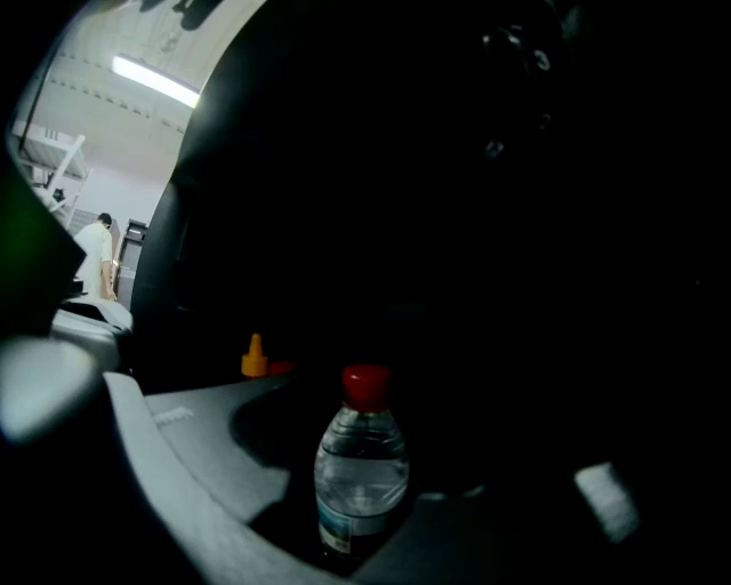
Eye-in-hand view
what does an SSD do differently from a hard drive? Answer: An SSD stores data in flash memory with no moving parts, while a hard drive uses spinning magnetic disks.
From this vantage point, how far off is the point at [246, 363] in mm? Answer: 155 mm
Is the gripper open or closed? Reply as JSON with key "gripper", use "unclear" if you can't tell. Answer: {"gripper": "unclear"}
hey which is further back, the orange-tipped bottle at [254, 357] or the point at [363, 416] Answer: The orange-tipped bottle at [254, 357]
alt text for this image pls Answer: Dim wrist-camera view of a clear plastic bottle with a red cap, with a lit room visible at the upper left.
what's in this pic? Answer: A mostly dark scene with a red-capped clear bottle in front, an orange pointed nozzle behind it, and a person in a light top standing in a bright room in the background.
